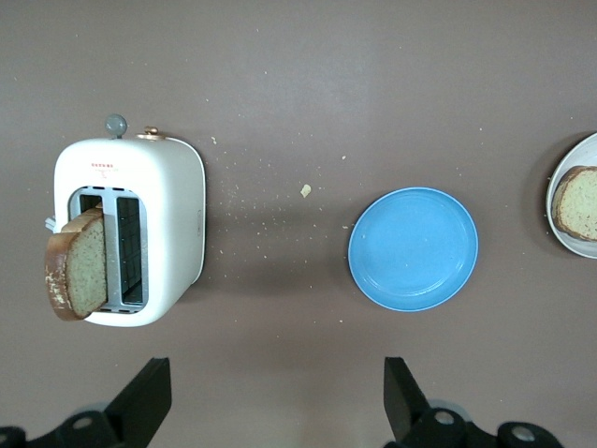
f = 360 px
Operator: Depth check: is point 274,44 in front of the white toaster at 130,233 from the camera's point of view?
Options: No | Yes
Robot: No
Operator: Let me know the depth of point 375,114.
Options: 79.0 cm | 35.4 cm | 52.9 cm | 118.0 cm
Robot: 52.9 cm
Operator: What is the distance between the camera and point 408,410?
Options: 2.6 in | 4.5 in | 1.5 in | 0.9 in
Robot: 4.5 in
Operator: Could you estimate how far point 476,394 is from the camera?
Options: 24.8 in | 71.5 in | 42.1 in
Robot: 24.8 in
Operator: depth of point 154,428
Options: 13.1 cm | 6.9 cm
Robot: 13.1 cm
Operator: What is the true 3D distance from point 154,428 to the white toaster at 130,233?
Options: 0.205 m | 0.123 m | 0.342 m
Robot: 0.342 m
